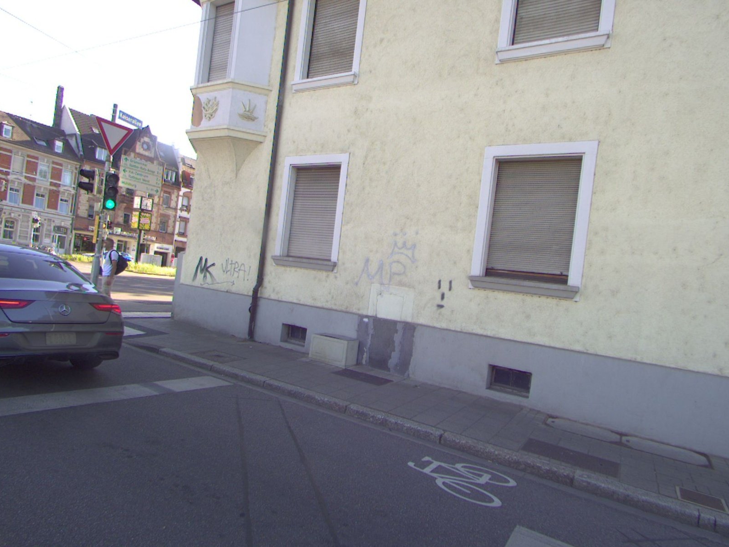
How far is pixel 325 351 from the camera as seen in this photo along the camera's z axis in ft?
24.8

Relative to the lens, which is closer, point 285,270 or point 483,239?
point 483,239

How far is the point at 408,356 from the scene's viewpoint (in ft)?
23.7

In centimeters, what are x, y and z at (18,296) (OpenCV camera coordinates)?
(-324, 21, 420)

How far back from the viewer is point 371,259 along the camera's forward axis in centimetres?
779

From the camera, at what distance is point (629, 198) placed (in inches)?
231

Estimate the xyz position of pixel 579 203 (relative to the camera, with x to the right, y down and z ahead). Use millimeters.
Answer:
(2929, -909, 6171)

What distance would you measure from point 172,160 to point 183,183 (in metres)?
4.12

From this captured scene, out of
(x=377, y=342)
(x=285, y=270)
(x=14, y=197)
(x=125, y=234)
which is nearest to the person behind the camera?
(x=377, y=342)

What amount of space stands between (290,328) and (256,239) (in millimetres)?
1926

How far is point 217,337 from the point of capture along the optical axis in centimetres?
909

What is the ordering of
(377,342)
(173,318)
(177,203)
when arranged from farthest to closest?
(177,203) > (173,318) > (377,342)

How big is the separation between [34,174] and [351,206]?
57271 mm

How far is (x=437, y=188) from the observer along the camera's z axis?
7.24 metres

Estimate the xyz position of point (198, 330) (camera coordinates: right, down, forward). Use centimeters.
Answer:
(-357, 118, 962)

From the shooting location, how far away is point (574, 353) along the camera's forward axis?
5.99 metres

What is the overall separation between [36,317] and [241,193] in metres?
5.73

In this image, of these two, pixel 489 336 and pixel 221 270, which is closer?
pixel 489 336

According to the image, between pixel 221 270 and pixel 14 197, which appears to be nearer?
pixel 221 270

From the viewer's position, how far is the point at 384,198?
7730 mm

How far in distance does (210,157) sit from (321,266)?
387 cm

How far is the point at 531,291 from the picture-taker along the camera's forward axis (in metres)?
6.31

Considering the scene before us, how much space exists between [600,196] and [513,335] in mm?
2148
